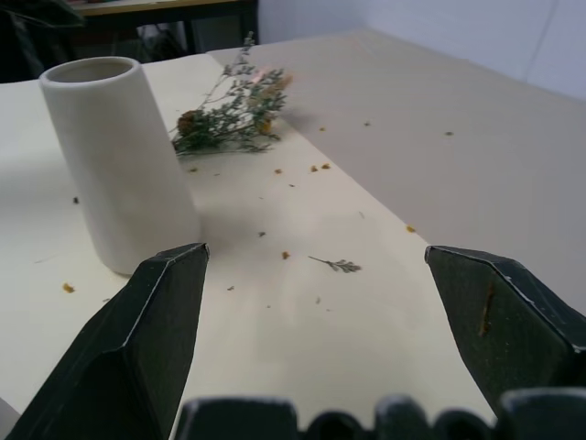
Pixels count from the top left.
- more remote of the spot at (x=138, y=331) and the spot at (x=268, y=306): The spot at (x=268, y=306).
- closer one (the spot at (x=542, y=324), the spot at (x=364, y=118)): The spot at (x=542, y=324).
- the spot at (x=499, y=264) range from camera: 74 mm.
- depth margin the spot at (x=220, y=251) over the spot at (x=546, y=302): 225 mm.
